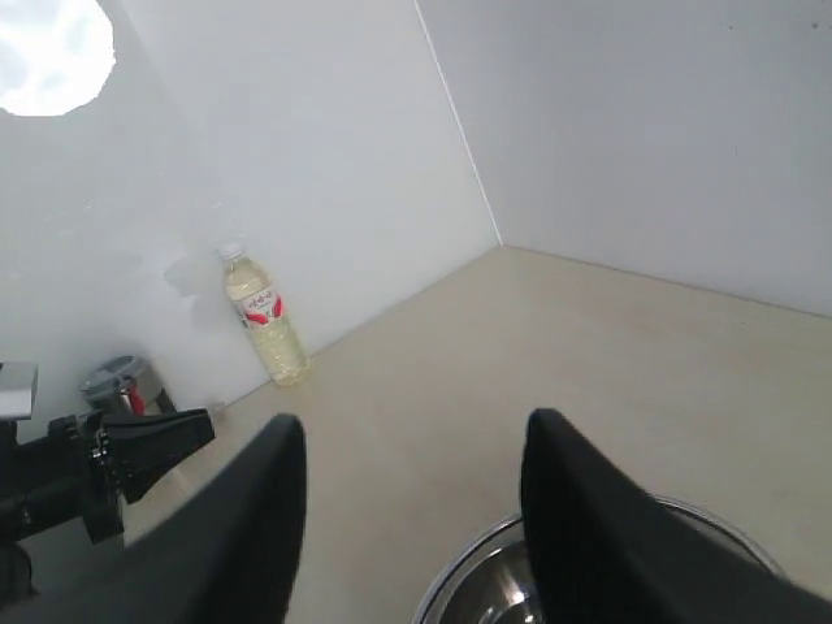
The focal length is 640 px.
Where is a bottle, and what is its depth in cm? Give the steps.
Pixel: (250, 286)
Endpoints: (226, 242), (297, 380)
Size in the image = √((297 - 226)² + (380 - 242)²) = 155 px
Physical size ≈ 22.4 cm
Distance from the camera = focal length · physical size / size in the image = 640 · 22.4 / 155 = 92.5 cm
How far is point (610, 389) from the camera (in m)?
0.677
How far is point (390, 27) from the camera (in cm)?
95.2
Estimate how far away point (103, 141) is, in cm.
80.2
